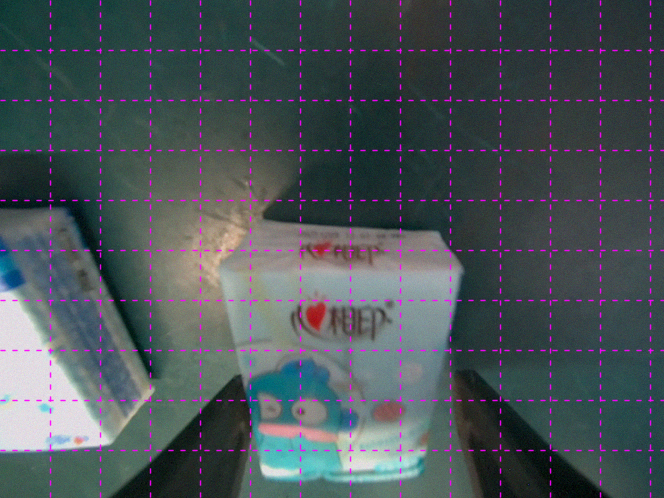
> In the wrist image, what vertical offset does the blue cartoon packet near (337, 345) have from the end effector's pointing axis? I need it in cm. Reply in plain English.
In the wrist view, the vertical jog that puts the tool tip in line with the blue cartoon packet near (337, 345) is 3.9 cm up.
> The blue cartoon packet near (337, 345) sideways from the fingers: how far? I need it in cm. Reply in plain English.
The lateral shift required before the jaws line up with the blue cartoon packet near (337, 345) is 0.3 cm to the left.
